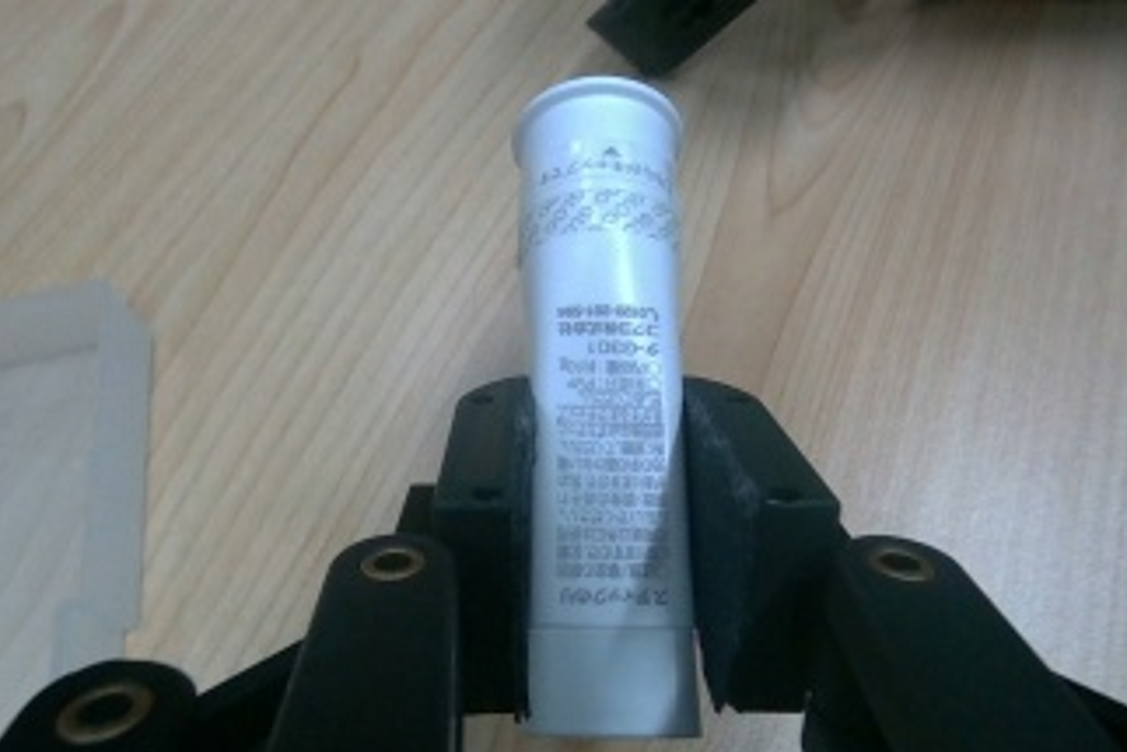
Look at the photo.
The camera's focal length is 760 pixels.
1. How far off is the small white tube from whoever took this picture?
8.9 cm.
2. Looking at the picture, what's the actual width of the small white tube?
1.9 cm wide.
